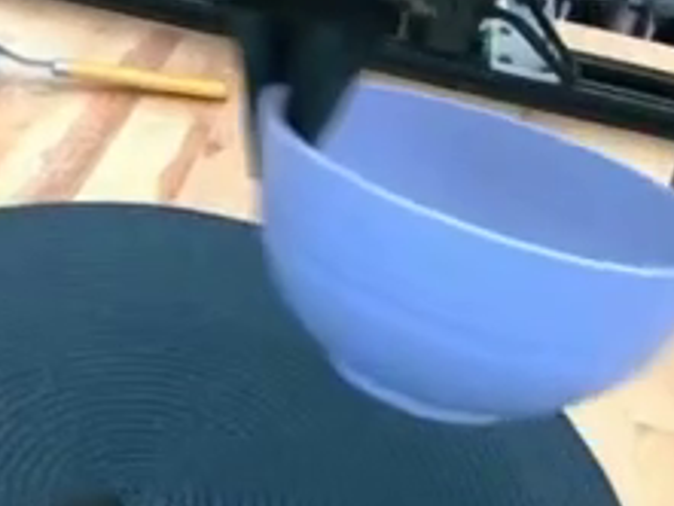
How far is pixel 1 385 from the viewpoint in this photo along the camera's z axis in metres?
0.378

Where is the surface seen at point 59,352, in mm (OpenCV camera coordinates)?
(-114, 41, 402)

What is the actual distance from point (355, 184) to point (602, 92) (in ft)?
1.524

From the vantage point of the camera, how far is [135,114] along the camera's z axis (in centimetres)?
58.3

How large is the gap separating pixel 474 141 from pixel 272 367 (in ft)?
0.413

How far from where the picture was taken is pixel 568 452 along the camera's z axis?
410 mm

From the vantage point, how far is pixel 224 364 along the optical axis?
0.415 meters

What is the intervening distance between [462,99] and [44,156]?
295mm

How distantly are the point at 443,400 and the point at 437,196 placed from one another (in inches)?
4.42

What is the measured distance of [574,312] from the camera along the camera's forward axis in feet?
0.896

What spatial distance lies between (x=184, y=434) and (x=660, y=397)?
8.85 inches

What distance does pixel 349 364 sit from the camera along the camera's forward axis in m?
0.307

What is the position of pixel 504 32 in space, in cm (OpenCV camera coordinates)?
(11.8, -15.4, 72.2)

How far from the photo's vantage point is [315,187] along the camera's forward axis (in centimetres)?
28.6

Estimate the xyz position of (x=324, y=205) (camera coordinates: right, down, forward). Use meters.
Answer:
(-0.004, -0.013, 0.286)

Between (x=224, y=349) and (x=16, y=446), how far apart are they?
0.102m

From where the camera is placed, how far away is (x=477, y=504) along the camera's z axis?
37.6 cm

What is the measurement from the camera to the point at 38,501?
335 millimetres
